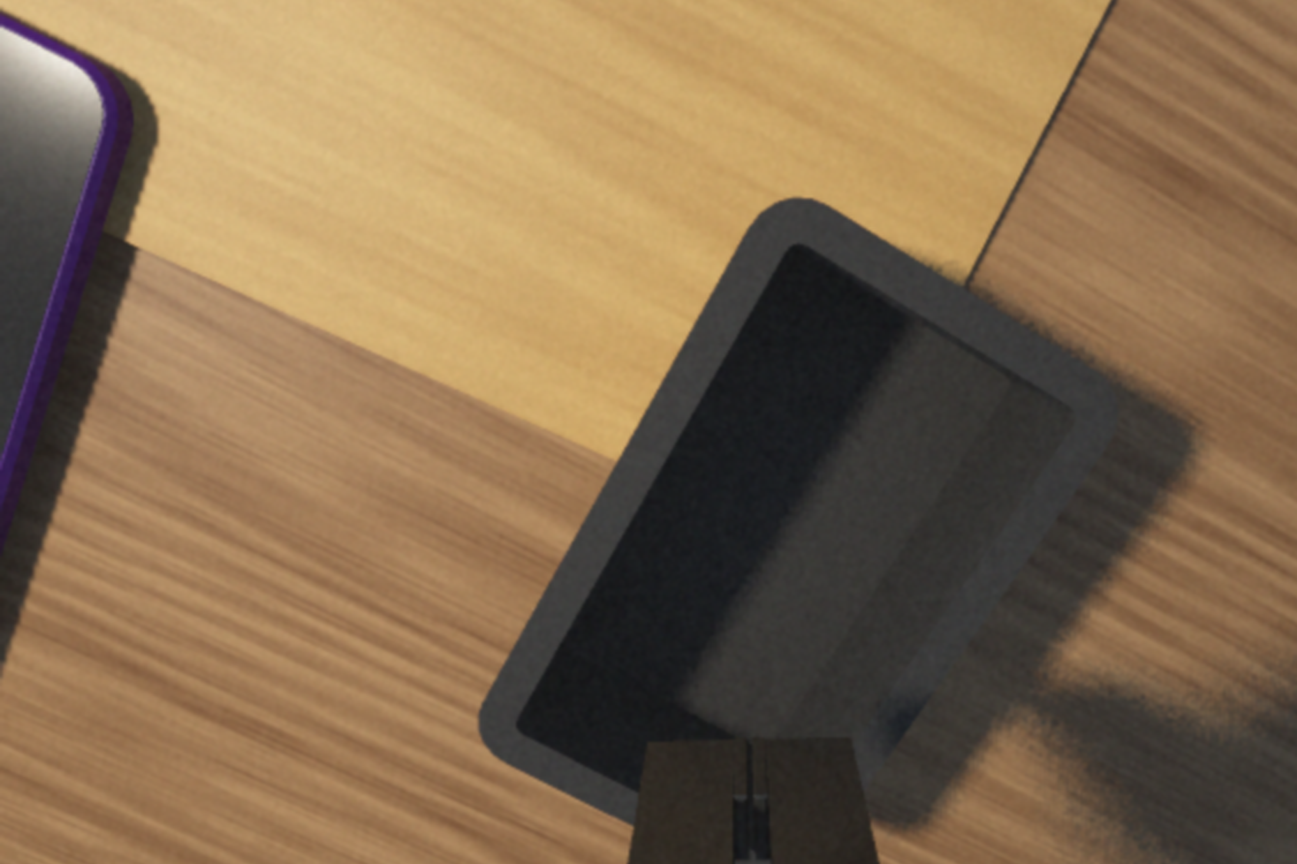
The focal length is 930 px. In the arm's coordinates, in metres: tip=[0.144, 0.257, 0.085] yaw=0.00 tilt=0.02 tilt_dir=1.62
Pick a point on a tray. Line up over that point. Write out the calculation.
Tray: pixel (798, 517)
Going straight down, the gripper lands at: (744, 555)
Error right in the picture ≈ 0.012 m
Error up in the picture ≈ 0.009 m
Picture right, in the arm's axes = (cos(yaw), sin(yaw)) = (cos(0.00), sin(0.00)) = (1.000, 0.000)
Picture up, in the arm's axes = (-sin(yaw), cos(yaw)) = (0.000, 1.000)
Move = error right × picture right + error up × picture up = 0.012 × (1.000, 0.000) + 0.009 × (0.000, 1.000) = (0.012, 0.009) m
Target = tip + move = (0.144, 0.257) + (0.012, 0.009) = (0.156, 0.266) m
Length of the move = √(0.012² + 0.009²) = 0.015 m
Lined up before moving (within 0.02 m)? 0.015 < 0.02, so yes
